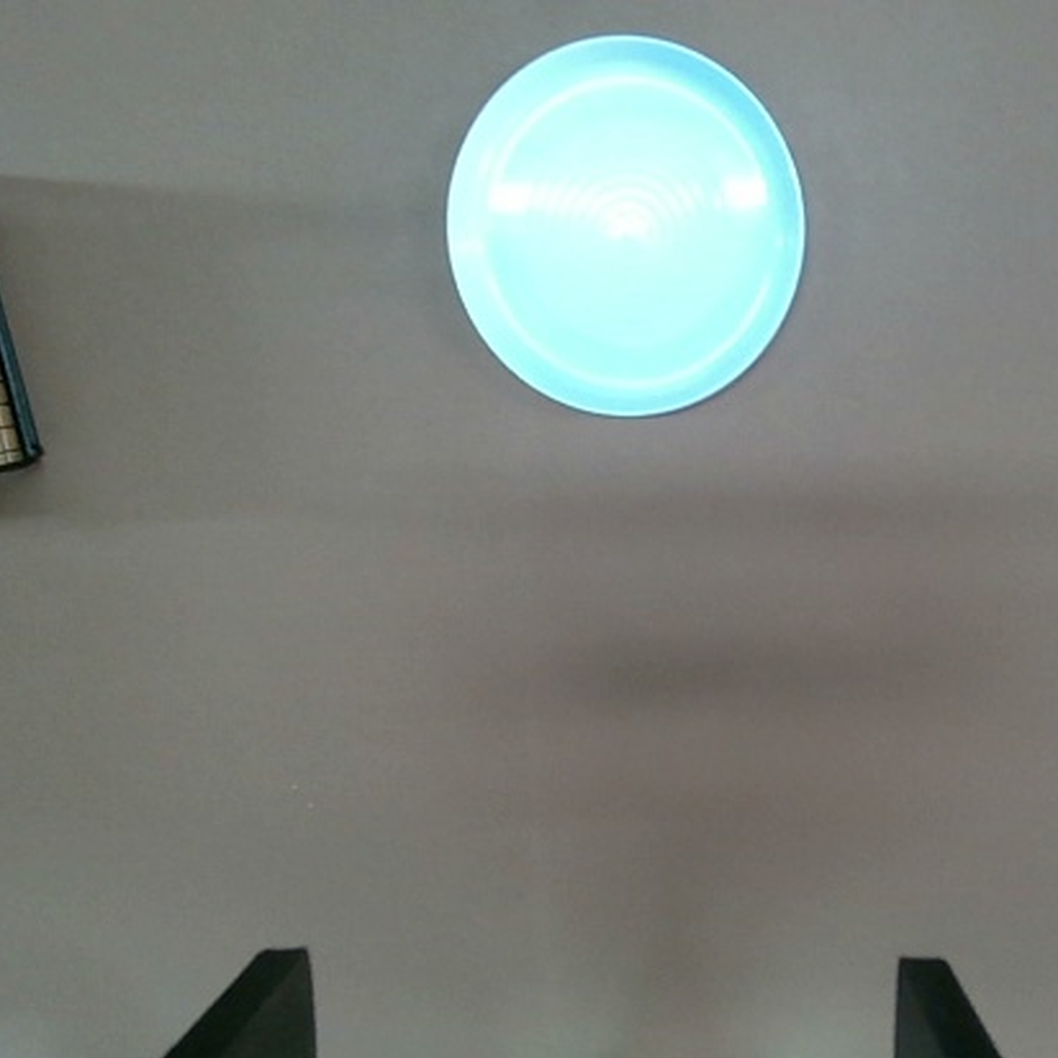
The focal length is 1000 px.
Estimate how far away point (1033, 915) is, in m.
0.65
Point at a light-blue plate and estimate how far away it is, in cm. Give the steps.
Pixel: (625, 211)
Opposite edges: (448, 225), (802, 225)
Span in pixels = 802 − 448 = 354 px
Physical span ≈ 18.4 cm
Distance = focal length × physical span / span in pixels = 1000 × 18.4 / 354 = 52.0 cm
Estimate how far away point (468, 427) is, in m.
0.56
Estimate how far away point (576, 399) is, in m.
0.55
